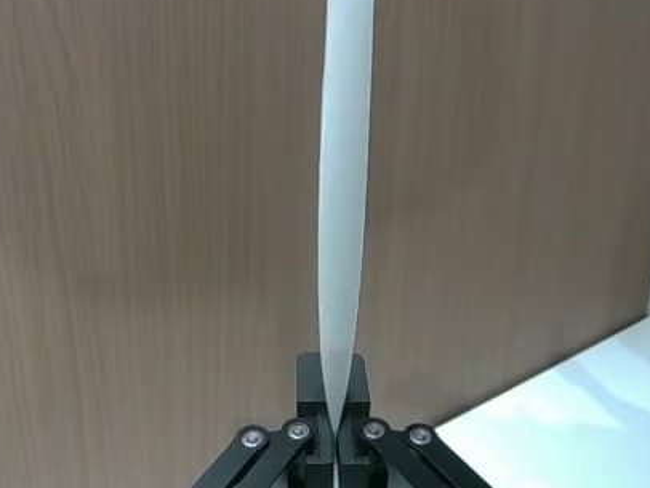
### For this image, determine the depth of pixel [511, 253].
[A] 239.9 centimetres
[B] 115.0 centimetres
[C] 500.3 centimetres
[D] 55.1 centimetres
D

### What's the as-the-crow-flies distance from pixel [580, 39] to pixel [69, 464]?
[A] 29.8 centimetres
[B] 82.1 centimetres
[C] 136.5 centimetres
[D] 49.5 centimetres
D

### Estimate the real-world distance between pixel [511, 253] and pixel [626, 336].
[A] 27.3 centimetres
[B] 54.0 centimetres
A

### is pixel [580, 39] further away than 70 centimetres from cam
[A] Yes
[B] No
B

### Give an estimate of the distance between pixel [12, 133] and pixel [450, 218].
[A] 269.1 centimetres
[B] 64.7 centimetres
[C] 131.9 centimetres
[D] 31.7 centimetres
D

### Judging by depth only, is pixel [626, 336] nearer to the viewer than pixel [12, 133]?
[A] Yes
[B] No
B

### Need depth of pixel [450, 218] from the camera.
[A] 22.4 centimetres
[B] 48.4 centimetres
B

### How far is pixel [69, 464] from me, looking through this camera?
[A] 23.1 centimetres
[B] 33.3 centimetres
B

